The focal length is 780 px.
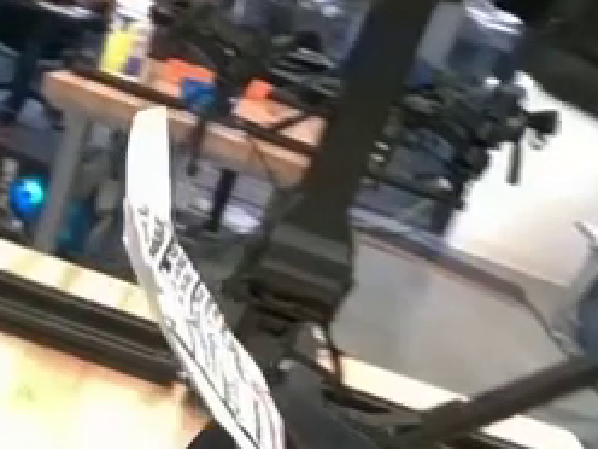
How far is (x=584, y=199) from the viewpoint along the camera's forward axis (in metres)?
4.335

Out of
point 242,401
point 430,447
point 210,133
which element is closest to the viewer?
point 242,401

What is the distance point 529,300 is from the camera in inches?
173.86

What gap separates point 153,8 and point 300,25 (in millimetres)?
371

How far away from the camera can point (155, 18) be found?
199.7cm

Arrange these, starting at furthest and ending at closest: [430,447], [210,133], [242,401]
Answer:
1. [210,133]
2. [430,447]
3. [242,401]

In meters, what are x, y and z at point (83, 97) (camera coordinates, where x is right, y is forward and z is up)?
(-0.492, 1.757, 0.287)

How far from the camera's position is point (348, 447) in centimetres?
8.4

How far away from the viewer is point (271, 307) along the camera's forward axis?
1.975ft

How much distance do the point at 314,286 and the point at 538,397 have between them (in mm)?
195

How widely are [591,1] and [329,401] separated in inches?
21.47

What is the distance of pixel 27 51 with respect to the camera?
3.784 meters

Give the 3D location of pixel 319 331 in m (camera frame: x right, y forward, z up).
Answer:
(0.015, 0.637, -0.088)

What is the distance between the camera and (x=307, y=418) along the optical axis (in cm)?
9.2

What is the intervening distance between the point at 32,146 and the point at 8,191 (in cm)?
18.2

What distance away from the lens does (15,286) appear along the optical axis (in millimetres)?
647

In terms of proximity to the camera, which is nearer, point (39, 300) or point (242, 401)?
point (242, 401)

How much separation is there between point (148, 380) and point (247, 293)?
4.28 inches

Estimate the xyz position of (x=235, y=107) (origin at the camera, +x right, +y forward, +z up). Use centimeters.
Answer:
(-16.8, 201.9, 29.5)

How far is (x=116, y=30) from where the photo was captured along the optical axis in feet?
6.502

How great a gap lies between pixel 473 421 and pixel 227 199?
2.805 meters

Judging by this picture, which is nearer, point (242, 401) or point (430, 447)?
point (242, 401)
